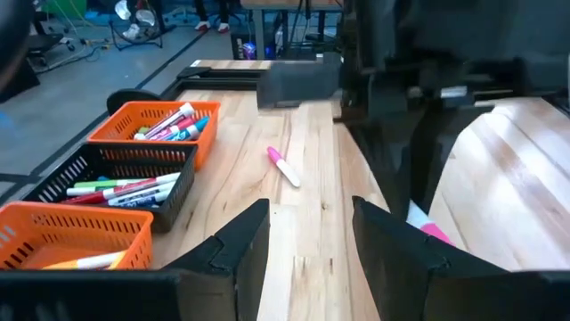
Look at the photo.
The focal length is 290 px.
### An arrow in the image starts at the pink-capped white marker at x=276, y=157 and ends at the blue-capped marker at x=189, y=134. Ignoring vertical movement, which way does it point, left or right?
left

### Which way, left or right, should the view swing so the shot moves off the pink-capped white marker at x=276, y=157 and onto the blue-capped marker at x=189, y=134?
left

